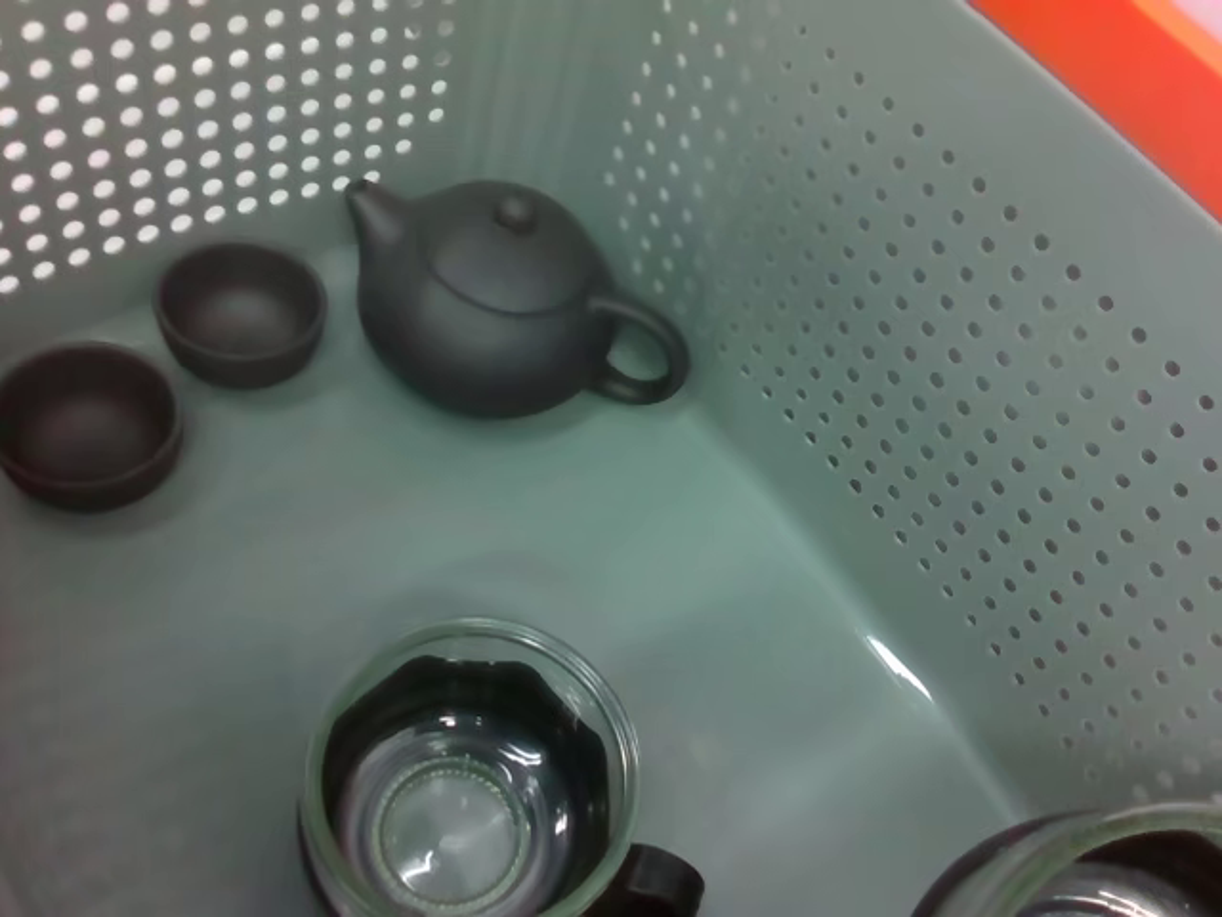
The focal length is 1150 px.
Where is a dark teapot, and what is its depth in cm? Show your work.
Position in the image: (493, 310)
Edges: (360, 297), (635, 301)
Size in the image = √((635 − 360)² + (301 − 297)²) = 275 px
Real size ≈ 8.5 cm
Depth = focal length × real size / size in the image = 1150 × 8.5 / 275 = 35.5 cm
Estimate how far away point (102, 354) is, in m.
0.33
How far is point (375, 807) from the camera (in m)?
0.28
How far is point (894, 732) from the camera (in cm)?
34.1
